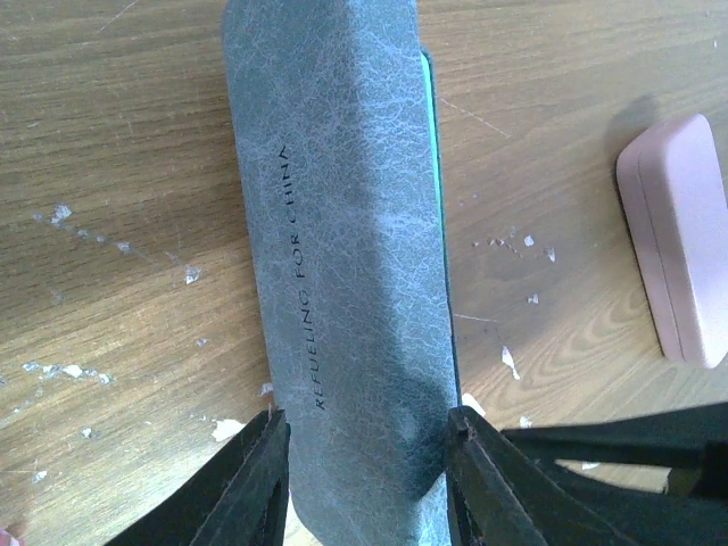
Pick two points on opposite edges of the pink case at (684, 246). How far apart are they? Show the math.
True span: about 16.4 cm
Opposite edges: (658, 125), (710, 367)
Span in pixels = sqrt((710 - 658)^2 + (367 - 125)^2) = 248 px
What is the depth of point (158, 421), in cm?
14.2
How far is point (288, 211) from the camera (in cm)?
10.6
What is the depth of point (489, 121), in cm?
21.6
